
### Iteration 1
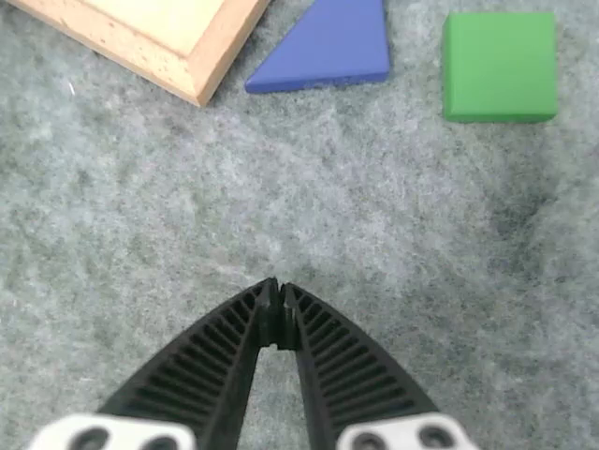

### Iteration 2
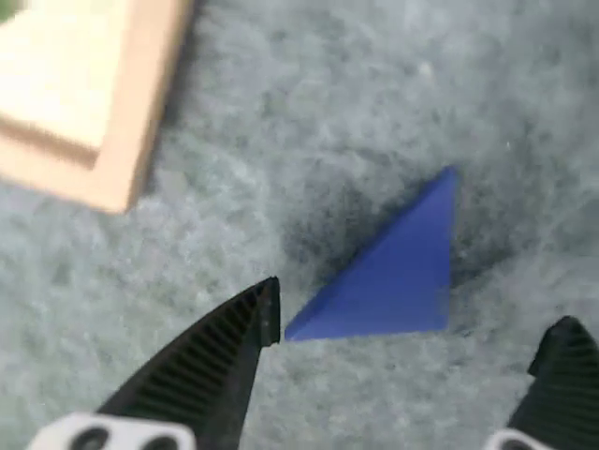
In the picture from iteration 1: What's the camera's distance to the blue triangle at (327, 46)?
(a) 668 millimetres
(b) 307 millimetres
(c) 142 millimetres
c
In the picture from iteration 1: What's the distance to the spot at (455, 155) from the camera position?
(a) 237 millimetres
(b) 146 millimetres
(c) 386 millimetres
b
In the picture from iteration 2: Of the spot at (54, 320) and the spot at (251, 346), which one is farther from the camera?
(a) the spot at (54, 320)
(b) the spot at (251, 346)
a
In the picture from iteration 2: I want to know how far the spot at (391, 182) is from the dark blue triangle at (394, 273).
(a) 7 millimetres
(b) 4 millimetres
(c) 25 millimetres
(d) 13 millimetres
c
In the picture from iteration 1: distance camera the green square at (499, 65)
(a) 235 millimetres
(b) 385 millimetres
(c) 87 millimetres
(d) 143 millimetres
d
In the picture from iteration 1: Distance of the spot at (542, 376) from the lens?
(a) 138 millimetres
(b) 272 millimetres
a
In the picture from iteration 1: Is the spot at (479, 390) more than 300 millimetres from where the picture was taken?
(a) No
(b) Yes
a
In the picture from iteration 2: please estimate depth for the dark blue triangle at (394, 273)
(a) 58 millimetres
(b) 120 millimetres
b
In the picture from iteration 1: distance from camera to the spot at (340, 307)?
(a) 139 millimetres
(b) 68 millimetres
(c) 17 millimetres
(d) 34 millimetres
a
